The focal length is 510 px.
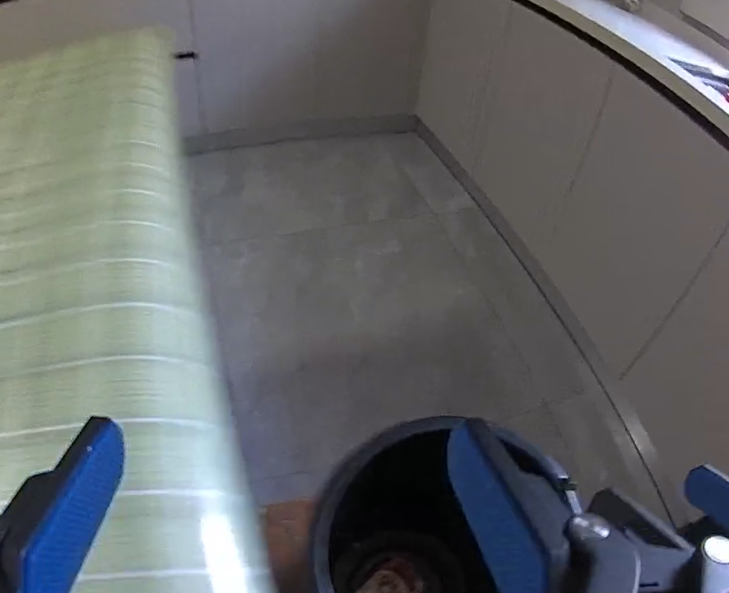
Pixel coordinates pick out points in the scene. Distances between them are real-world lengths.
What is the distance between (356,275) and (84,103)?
1078mm

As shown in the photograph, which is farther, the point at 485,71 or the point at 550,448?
the point at 485,71

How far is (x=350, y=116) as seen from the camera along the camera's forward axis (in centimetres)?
183.3

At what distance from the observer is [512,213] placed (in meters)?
1.479

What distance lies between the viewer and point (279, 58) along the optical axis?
156.3 cm

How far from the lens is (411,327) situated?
1.314 m

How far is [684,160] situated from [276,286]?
1058 mm

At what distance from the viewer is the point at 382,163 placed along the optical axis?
181.4 cm

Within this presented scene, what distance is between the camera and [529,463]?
398 mm

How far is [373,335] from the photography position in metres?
1.281

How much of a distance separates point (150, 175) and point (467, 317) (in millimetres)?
1145

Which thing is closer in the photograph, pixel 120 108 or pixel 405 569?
pixel 120 108

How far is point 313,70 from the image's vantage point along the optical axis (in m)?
1.636

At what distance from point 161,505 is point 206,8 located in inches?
62.33

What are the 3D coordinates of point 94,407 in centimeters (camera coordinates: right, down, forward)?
(-10.7, 4.5, 17.8)

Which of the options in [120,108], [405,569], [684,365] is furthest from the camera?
[684,365]

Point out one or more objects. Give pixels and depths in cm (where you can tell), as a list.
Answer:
- round black plastic trash bin (336, 588)
- pale green checked tabletop (48, 226): 25.8 cm
- grey tiled floor (378, 259): 146.8 cm

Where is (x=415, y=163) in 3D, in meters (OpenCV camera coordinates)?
(0.198, -0.493, 1.842)
